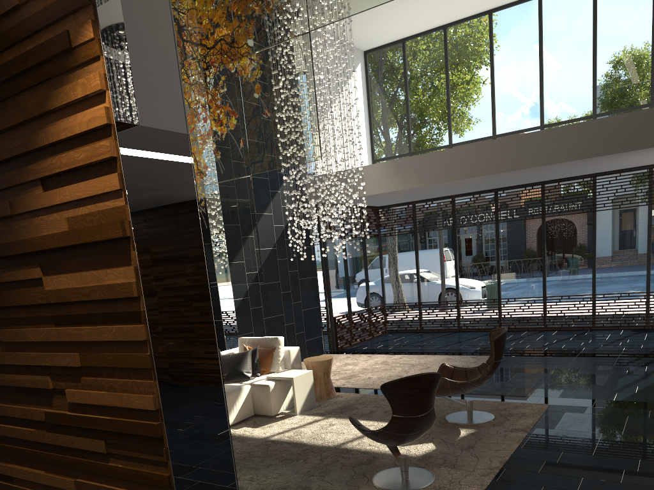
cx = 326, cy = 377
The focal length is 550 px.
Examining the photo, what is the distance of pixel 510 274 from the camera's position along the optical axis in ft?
35.9

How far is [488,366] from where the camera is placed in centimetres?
565

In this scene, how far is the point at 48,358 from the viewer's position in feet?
6.85

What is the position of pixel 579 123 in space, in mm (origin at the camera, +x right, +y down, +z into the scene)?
(3545, -3564, 7728)

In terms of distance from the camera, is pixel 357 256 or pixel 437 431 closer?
pixel 437 431

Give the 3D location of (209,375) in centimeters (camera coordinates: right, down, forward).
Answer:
(-43, -1, 203)

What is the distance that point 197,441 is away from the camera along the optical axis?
6.52 ft

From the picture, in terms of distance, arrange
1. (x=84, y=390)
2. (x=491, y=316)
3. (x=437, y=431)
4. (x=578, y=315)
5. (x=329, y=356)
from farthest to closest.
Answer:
(x=491, y=316) → (x=578, y=315) → (x=329, y=356) → (x=437, y=431) → (x=84, y=390)

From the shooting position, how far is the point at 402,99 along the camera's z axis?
37.1 feet

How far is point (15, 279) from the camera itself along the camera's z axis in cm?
211

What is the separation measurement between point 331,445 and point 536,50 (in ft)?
28.7

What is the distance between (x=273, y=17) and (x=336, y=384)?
18.2 feet

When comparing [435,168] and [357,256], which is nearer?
[435,168]

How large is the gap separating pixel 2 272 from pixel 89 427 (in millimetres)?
711

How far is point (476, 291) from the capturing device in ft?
37.3

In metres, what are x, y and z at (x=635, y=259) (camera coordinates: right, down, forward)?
(5.45, -2.07, 9.74)

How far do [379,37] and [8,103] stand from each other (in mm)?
10830

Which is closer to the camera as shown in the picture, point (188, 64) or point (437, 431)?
point (188, 64)

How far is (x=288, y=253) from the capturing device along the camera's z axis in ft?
31.3

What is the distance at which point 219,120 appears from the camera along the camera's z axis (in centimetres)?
295

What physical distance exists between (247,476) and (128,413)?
2864 millimetres

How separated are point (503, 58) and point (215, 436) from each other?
1077cm

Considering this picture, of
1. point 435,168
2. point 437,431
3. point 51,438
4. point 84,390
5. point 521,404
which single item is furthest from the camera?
point 435,168
